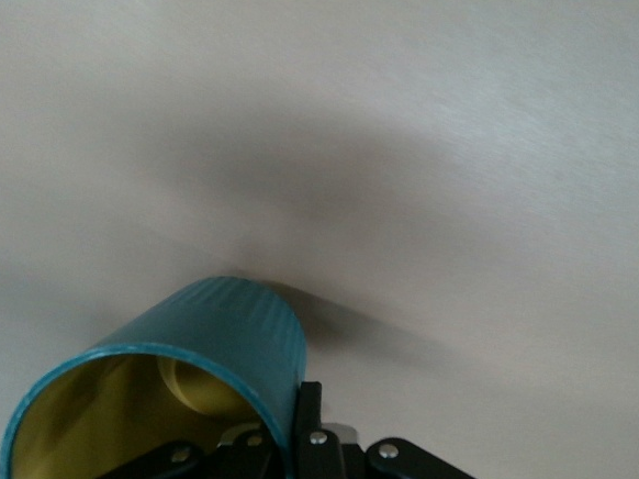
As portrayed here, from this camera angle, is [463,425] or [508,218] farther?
[463,425]

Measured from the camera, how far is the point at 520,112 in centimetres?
17.0

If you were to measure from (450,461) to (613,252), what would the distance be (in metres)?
0.128

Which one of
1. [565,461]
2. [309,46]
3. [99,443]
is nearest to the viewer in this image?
[99,443]

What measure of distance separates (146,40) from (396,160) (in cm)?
12.4

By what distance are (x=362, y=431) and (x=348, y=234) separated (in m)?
0.104

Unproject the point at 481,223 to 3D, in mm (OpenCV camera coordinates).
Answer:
(70, -7, 183)

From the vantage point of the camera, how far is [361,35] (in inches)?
6.89

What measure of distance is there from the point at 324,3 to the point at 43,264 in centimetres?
19.4

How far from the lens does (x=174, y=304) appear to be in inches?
6.18

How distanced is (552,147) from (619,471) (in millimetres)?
158

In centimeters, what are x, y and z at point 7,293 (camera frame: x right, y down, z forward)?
(-17.5, 3.1, 23.7)

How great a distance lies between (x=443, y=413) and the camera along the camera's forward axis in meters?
0.206

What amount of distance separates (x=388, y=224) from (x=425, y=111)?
0.165 ft

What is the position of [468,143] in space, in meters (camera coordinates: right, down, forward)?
(0.062, -0.040, 0.177)

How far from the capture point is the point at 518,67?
0.167 metres

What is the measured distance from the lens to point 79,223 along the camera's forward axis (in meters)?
0.219

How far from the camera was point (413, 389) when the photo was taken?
20.6 centimetres

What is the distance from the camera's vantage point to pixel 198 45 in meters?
0.188

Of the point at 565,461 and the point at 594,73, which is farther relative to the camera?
the point at 565,461

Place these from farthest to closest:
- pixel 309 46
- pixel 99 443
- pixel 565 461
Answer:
1. pixel 565 461
2. pixel 309 46
3. pixel 99 443

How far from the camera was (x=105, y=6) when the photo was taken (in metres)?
0.191

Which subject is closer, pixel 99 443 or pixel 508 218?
pixel 99 443
